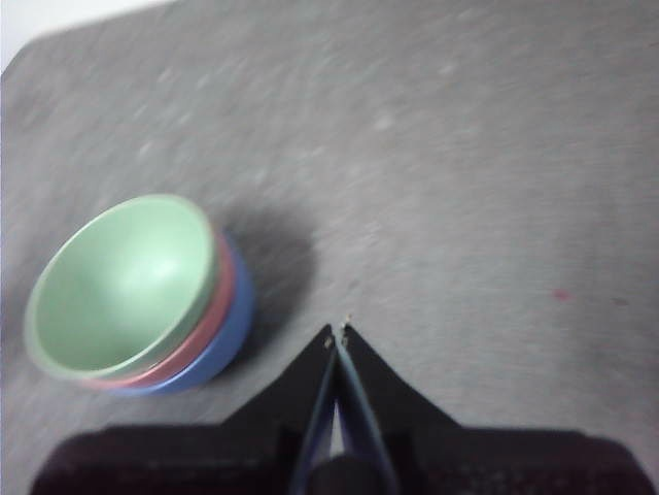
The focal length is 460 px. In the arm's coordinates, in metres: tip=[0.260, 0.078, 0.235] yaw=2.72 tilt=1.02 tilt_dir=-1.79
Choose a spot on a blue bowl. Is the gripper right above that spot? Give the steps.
Blue bowl: pixel (224, 344)
Where the gripper would land: (438, 472)
Error right in the image ~ -0.135 m
Error up in the image ~ 0.079 m
Image right, in the arm's axes = (cos(yaw), sin(yaw)) = (cos(2.72), sin(2.72)) = (-0.912, 0.409)
Image up, in the arm's axes = (-sin(yaw), cos(yaw)) = (-0.409, -0.912)
Move = error right * image right + error up * image up = -0.135 * (-0.912, 0.409) + 0.079 * (-0.409, -0.912) = (0.091, -0.127) m
Target = tip + move = (0.260, 0.078) + (0.091, -0.127) = (0.351, -0.049) m
Distance to move = sqrt(0.091**2 + (-0.127)**2) = 0.156 m
Lined up (within 0.02 m)? 0.156 >= 0.02, so no
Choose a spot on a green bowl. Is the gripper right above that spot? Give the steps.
Green bowl: pixel (125, 291)
Where the gripper would land: (438, 472)
Error right in the image ~ -0.243 m
Error up in the image ~ 0.143 m
Image right, in the arm's axes = (cos(yaw), sin(yaw)) = (cos(2.72), sin(2.72)) = (-0.912, 0.409)
Image up, in the arm's axes = (-sin(yaw), cos(yaw)) = (-0.409, -0.912)
Move = error right * image right + error up * image up = -0.243 * (-0.912, 0.409) + 0.143 * (-0.409, -0.912) = (0.163, -0.230) m
Target = tip + move = (0.260, 0.078) + (0.163, -0.230) = (0.423, -0.152) m
Distance to move = sqrt(0.163**2 + (-0.230)**2) = 0.282 m
Lined up (within 0.02 m)? 0.282 >= 0.02, so no
